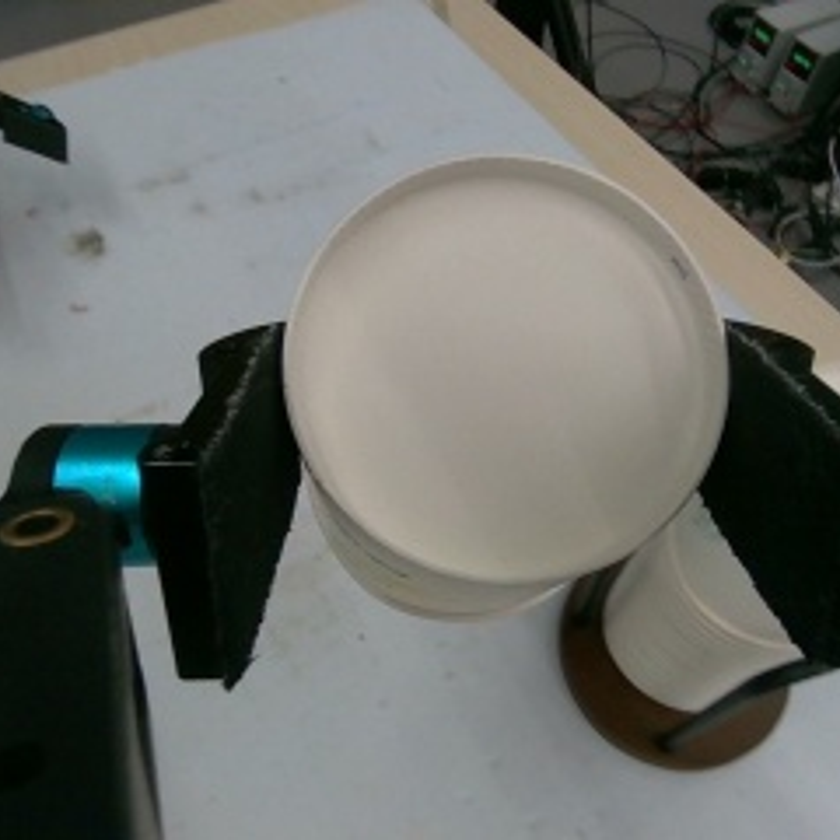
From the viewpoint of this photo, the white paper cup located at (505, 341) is 10.0 cm away.
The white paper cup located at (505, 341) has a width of 5.7 cm.
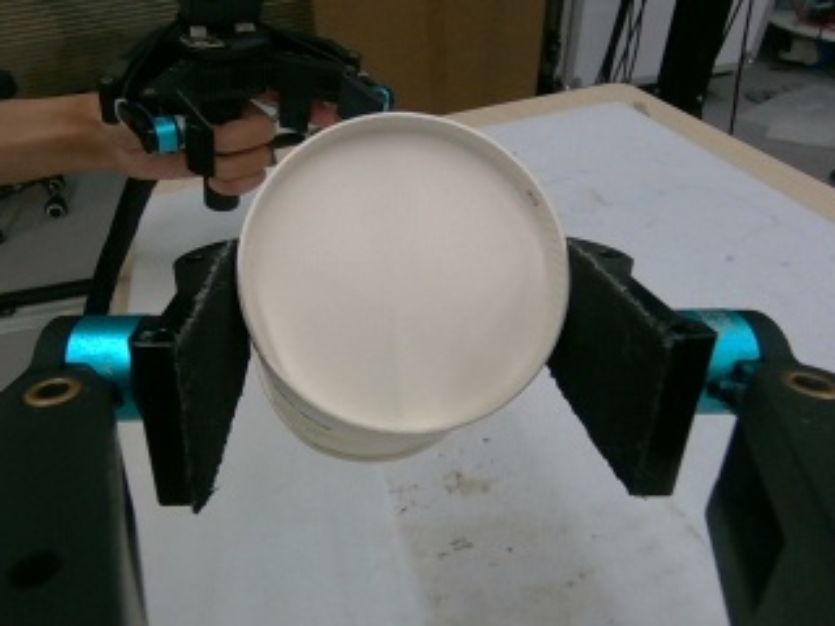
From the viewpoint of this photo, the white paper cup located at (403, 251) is 9.9 cm away.
